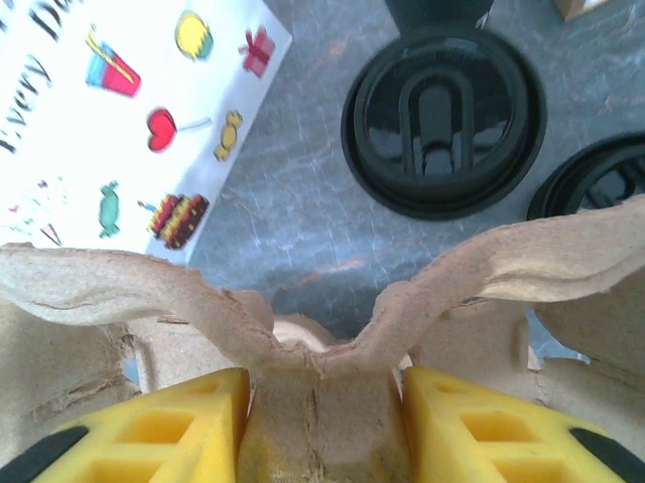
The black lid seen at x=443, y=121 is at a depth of 162 mm.
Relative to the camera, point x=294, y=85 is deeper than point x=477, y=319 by 215 mm.
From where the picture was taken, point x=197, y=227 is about 334 mm away.
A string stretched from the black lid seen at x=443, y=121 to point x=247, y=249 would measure 210 mm.
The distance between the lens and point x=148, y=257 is 74 mm.
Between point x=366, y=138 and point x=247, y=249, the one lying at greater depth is point x=247, y=249.
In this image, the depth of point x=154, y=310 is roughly 83 mm.
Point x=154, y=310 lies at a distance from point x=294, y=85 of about 276 mm.
